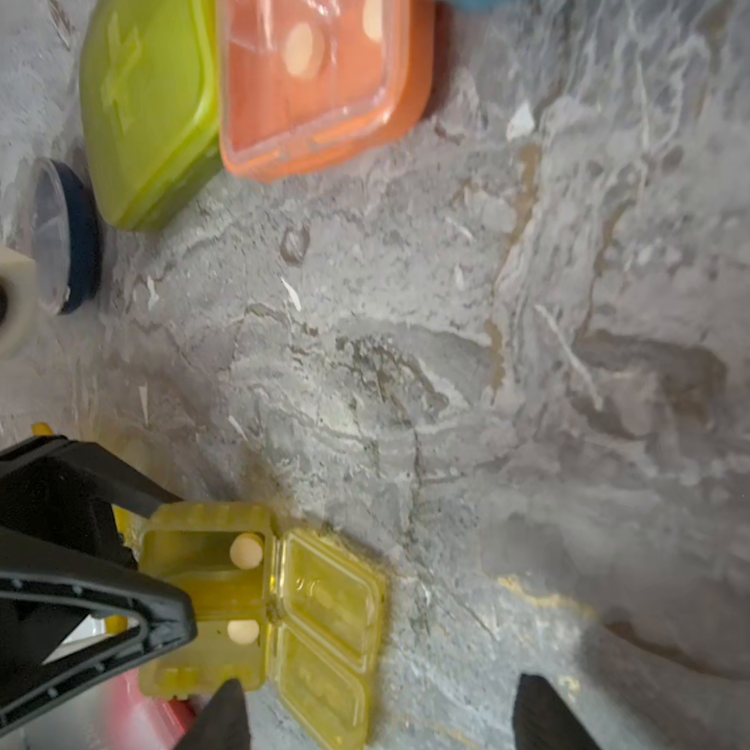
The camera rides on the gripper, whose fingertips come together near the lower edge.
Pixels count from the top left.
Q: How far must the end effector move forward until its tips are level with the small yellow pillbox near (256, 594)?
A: 0.061 m in the pointing direction.
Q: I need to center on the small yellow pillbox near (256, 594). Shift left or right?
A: Left, judging by the image.
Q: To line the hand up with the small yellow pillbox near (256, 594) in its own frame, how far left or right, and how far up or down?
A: It's 0.044 m to the left and 0.033 m down in the gripper's frame.
